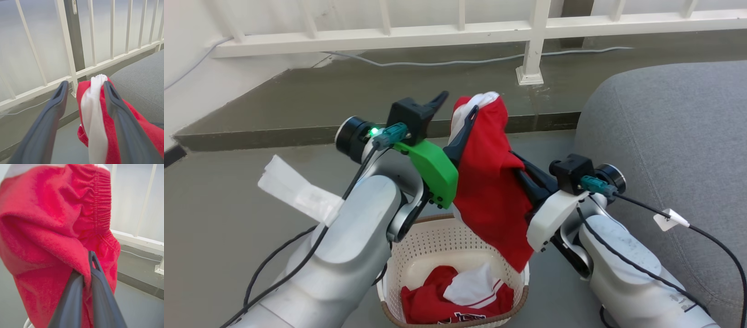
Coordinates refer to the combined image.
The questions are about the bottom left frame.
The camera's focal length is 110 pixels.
Q: What depth would a depth sensor at the camera report for pixel (128, 289) (inches)?
A: From the lens, pixel (128, 289) is about 26.0in away.
Q: Which is closer to the camera if you compare pixel (7, 275) and pixel (122, 223)?
A: Looking at pixel (7, 275) and pixel (122, 223), the camera sits closer to pixel (7, 275).
Q: Which sits in front relative to the camera, pixel (123, 178) or pixel (0, 300)?
A: Comparing pixel (123, 178) and pixel (0, 300), the smaller distance from the camera belongs to pixel (0, 300).
Q: Taking 31in as the threshold, is pixel (127, 304) beyond it from the camera? Return a boolean.
A: false
Q: How far from the camera would you say pixel (139, 173) is (inches)?
A: Looking through the camera, pixel (139, 173) is about 28.6in away.
